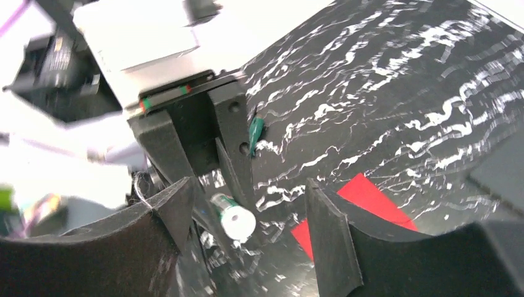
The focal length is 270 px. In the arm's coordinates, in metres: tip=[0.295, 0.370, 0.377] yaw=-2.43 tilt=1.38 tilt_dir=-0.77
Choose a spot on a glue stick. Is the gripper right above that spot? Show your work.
Glue stick: pixel (237, 218)
Spot straight below the gripper: (353, 253)
Offset right in the image ≈ -0.026 m
Offset up in the image ≈ -0.010 m (measured parallel to the ground, though from here the point appears above the landing spot)
Image right, in the arm's axes = (cos(yaw), sin(yaw)) = (cos(-2.43), sin(-2.43)) = (-0.757, -0.653)
Image up, in the arm's axes = (-sin(yaw), cos(yaw)) = (0.653, -0.757)
Move = offset right × image right + offset up × image up = -0.026 × (-0.757, -0.653) + (-0.010) × (0.653, -0.757) = (0.013, 0.025) m
New position = tip + move = (0.295, 0.370) + (0.013, 0.025) = (0.308, 0.395) m
Distance to move = √(0.013² + 0.025²) = 0.028 m
Lined up (within 0.02 m)? 0.028 ≥ 0.02, so no
